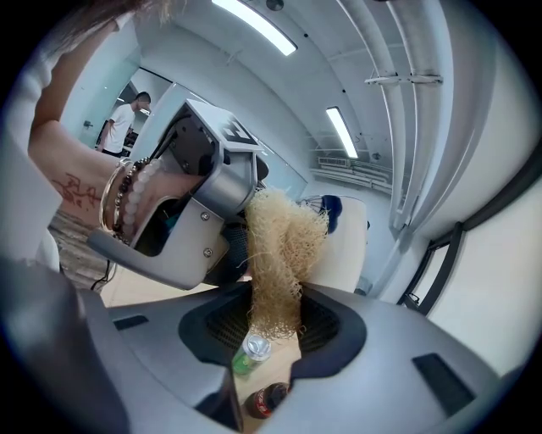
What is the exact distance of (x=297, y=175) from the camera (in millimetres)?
3812

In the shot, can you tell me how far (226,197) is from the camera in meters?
0.09

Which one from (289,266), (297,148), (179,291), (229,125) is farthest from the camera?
(297,148)

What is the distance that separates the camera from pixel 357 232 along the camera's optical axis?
9.2cm

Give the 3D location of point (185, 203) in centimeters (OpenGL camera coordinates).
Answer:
(-6.5, 1.1, -8.5)

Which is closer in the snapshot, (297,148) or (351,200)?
(351,200)

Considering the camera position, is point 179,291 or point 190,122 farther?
point 179,291

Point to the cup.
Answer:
[251,354]

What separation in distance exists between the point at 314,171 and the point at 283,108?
6.768 feet

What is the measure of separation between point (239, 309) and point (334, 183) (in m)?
4.23

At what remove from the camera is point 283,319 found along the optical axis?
7.0 centimetres

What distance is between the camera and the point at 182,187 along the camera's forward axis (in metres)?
0.09

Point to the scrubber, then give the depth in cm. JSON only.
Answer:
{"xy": [277, 247], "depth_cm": 7.5}

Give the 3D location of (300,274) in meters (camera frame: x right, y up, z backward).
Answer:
(0.018, -0.036, -0.078)

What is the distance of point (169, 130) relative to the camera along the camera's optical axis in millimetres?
100

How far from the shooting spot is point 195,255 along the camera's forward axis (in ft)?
0.27

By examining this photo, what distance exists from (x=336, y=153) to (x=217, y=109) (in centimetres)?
394.8

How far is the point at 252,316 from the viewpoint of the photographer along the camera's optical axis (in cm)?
7.3

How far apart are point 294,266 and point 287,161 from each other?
3.72 m
